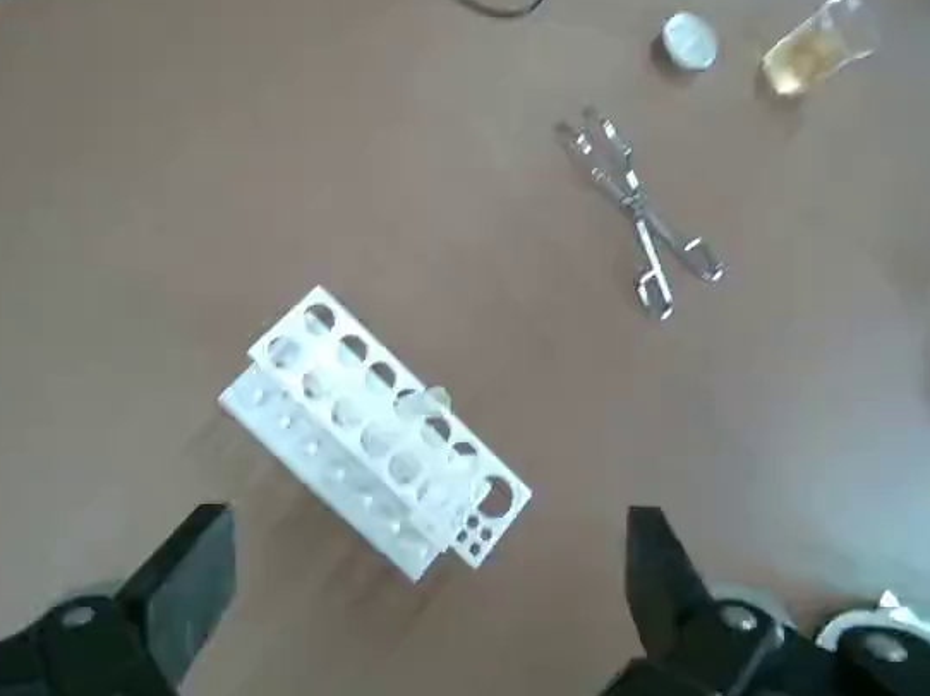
Right or left: which way to slide the gripper toward the white tube rack at (373, 453)?
Left.
How far must the end effector move forward until its tips are level with the white tube rack at (373, 453)? Don't use digits.
Thirty centimetres.
